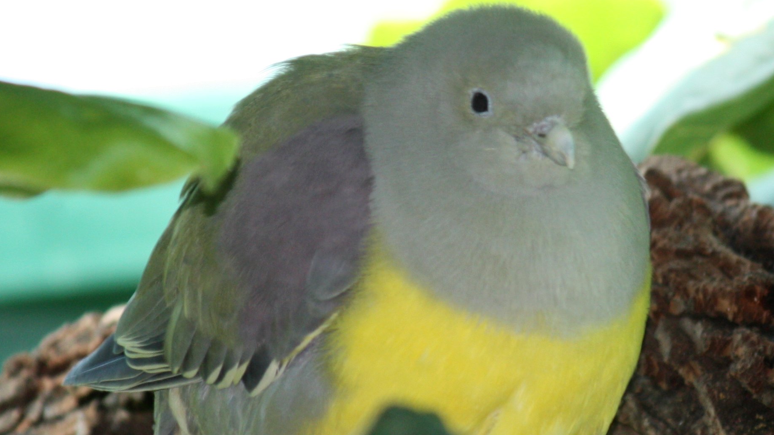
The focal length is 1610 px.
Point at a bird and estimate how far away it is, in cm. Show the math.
Pixel: (398, 260)
Endpoints: (70, 383), (624, 153)
Span in pixels = √((624 - 70)² + (383 - 153)²) = 600 px
Actual span ≈ 18.9 cm
Distance = focal length · actual span / span in pixels = 1610 · 18.9 / 600 = 50.7 cm
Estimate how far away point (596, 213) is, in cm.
50.5
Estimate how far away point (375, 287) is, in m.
0.490
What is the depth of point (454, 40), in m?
0.521
